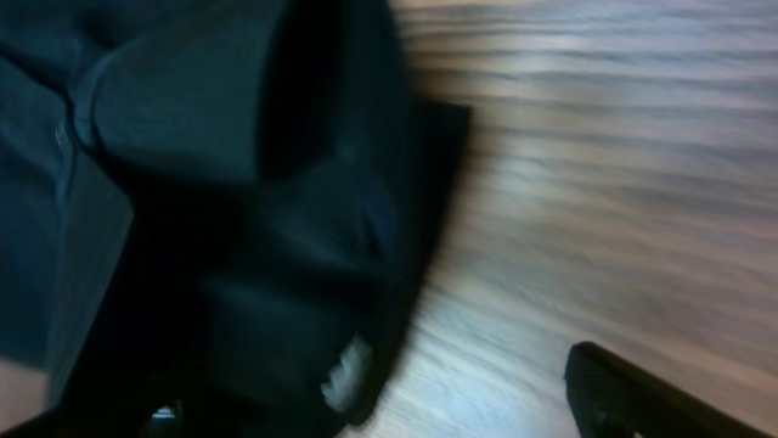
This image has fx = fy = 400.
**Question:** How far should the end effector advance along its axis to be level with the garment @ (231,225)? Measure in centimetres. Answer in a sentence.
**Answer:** The axial distance from the jaws to the garment @ (231,225) is 8.3cm.

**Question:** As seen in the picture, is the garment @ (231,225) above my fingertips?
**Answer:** Yes.

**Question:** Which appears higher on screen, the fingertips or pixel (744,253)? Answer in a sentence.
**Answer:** Pixel (744,253) is higher in the photo.

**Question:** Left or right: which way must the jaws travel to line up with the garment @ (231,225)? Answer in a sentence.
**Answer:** To center on the garment @ (231,225), the arm must translate left.

